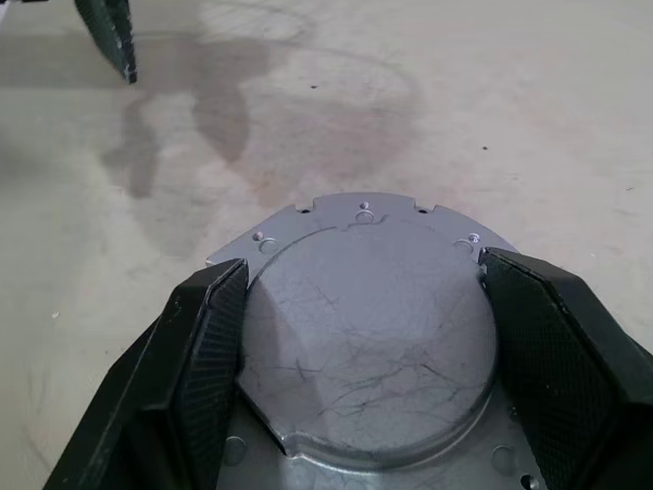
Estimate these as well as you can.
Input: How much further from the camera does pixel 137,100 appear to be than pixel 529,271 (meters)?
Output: 0.128
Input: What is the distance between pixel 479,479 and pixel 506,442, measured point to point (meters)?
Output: 0.009
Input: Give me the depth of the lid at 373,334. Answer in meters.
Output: 0.089
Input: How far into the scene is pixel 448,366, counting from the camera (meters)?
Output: 0.084
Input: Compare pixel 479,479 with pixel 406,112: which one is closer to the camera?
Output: pixel 479,479
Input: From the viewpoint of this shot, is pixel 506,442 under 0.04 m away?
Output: No.
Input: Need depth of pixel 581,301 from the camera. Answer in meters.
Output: 0.069
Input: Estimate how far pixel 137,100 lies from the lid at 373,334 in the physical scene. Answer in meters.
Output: 0.183
